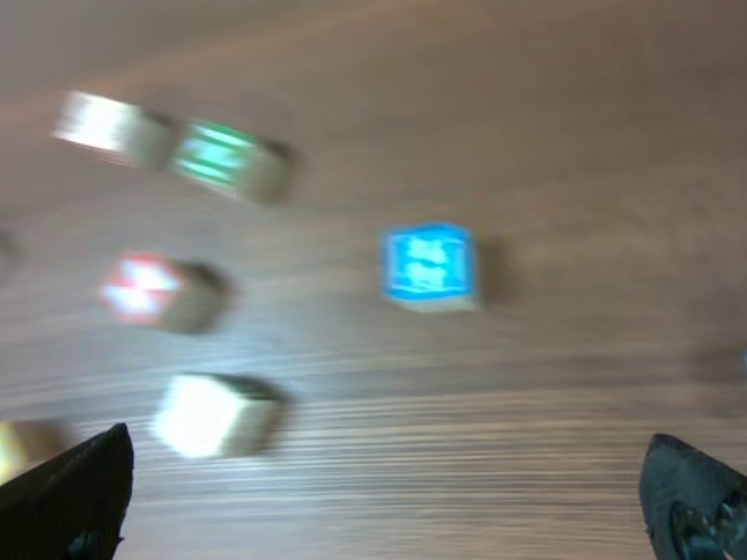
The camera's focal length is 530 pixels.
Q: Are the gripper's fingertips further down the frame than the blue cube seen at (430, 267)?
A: Yes
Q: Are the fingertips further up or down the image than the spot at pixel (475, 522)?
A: Up
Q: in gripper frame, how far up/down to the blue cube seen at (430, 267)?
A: Down: 22mm
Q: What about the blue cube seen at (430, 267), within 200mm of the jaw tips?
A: Yes
